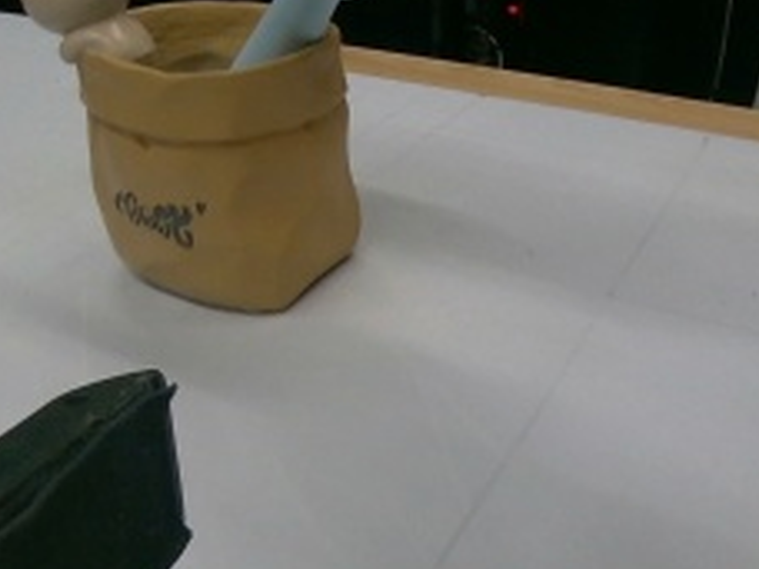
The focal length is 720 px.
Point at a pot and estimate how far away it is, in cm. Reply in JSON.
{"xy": [218, 151], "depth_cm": 19.8}
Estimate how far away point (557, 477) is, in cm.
18.0
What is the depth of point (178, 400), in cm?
20.3
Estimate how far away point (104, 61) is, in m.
0.19
